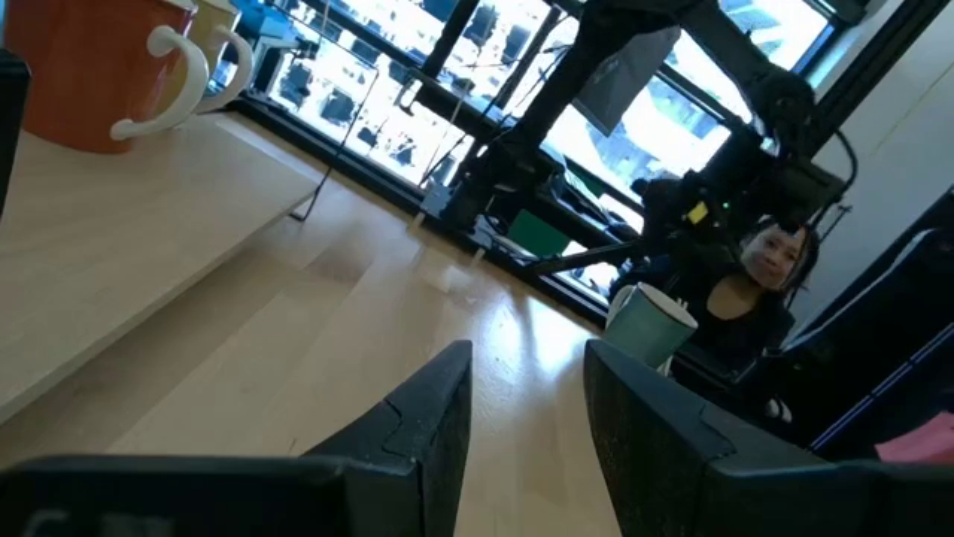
If this photo were flipped horizontally, which side would the orange mug @ (100,46) be on, left or right?
Right.
Going by the picture, should the orange mug @ (100,46) be shifted left or right to make it less off-centre?
Right.
Without any mirroring error, which side of the gripper does the handle @ (164,42) show up on in the camera image, left or right?
Left.
